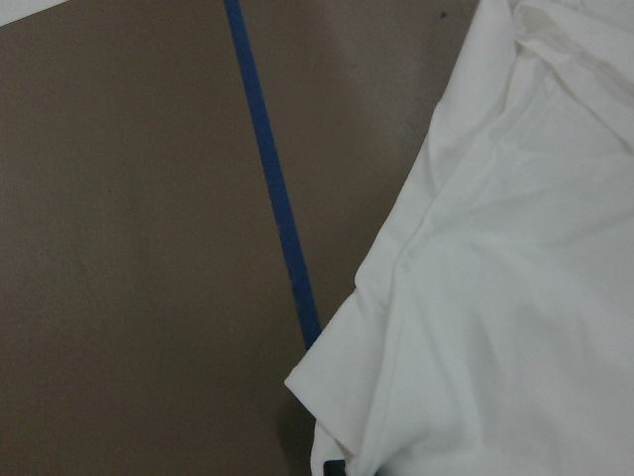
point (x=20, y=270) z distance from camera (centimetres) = 27.4
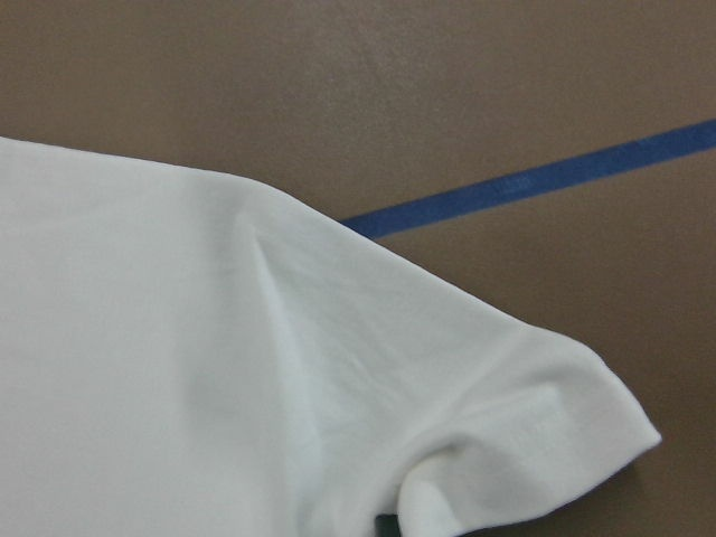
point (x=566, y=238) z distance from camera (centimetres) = 18.3
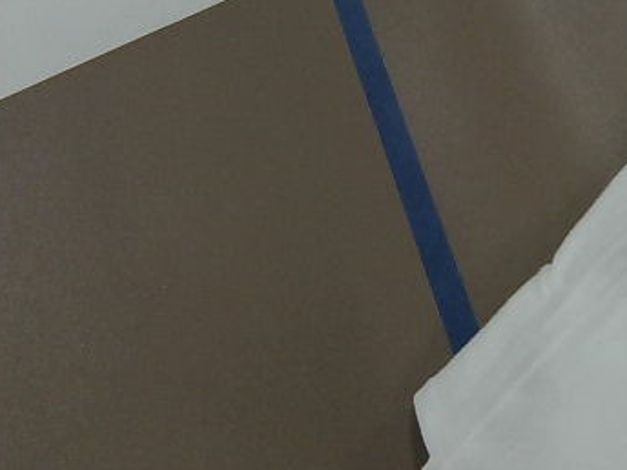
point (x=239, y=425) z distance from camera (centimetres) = 27.7
